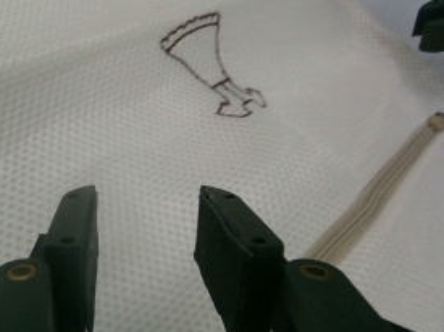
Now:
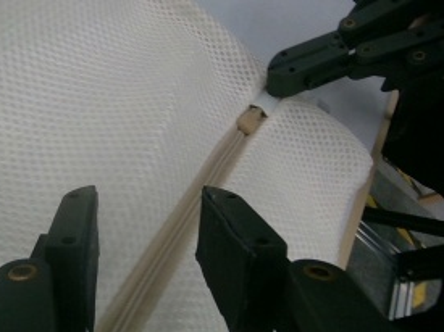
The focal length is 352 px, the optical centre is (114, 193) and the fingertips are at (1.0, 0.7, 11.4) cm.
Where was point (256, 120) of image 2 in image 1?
[443, 122]
